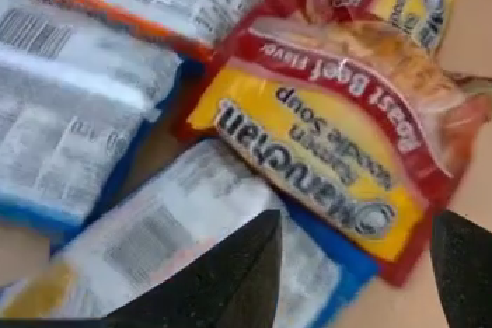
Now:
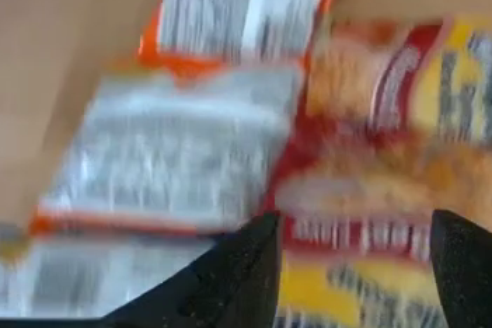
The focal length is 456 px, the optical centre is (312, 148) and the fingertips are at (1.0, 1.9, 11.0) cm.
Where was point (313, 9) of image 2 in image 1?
out of view
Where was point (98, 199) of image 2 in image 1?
out of view
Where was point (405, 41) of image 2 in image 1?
out of view
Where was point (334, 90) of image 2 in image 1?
out of view
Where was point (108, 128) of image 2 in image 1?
out of view
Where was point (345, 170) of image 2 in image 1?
[314, 22]
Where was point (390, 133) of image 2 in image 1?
[355, 9]
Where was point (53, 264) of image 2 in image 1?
[20, 13]
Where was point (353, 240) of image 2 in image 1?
[307, 67]
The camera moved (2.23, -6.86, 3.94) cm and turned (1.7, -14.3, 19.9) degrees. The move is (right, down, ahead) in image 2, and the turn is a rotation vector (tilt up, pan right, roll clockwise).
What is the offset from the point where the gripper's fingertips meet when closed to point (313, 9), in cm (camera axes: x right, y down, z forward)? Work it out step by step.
Match in image 1: out of view, so can't triangulate
Estimated depth ≈ 26.4 cm
Right of the camera = (x - centre x) * depth / focal length = (313 - 312) * 26.4 / 456 = 0.1 cm
Down from the camera = (y - centre y) * depth / focal length = (9 - 148) * 26.4 / 456 = -8.0 cm
From the fingertips = (right, down, depth) - fingertips = (0.1, -8.0, 26.4) - (1.0, 1.9, 11.0) = (-0.9, -9.9, 15.4) cm
Between the fingers? no
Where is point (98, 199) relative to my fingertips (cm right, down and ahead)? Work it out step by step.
Match in image 1: out of view, so can't triangulate
Estimated depth ≈ 21.3 cm
Right of the camera = (x - centre x) * depth / focal length = (98 - 312) * 21.3 / 456 = -10.0 cm
Down from the camera = (y - centre y) * depth / focal length = (199 - 148) * 21.3 / 456 = 2.4 cm
From the fingertips = (right, down, depth) - fingertips = (-10.0, 2.4, 21.3) - (1.0, 1.9, 11.0) = (-11.0, 0.5, 10.3) cm
Between the fingers? no
